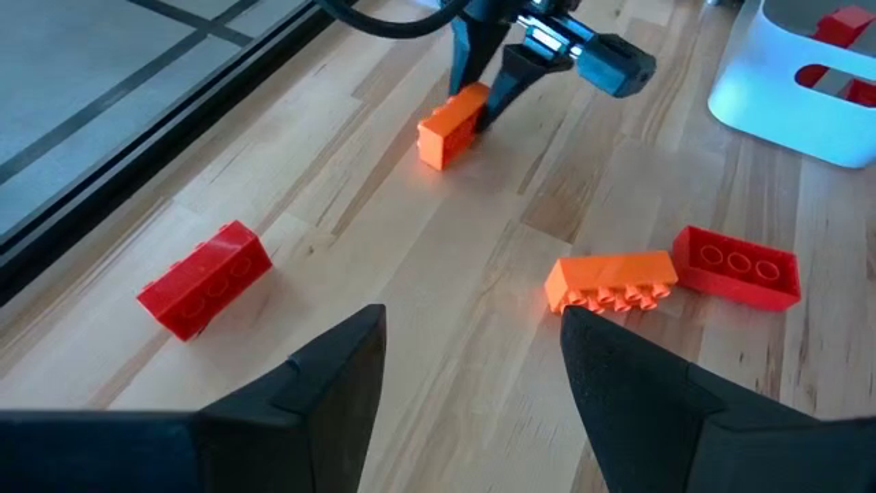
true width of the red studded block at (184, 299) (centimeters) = 3.3
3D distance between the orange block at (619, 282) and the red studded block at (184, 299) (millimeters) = 227
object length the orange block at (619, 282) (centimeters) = 7.0
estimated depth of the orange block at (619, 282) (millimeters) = 237
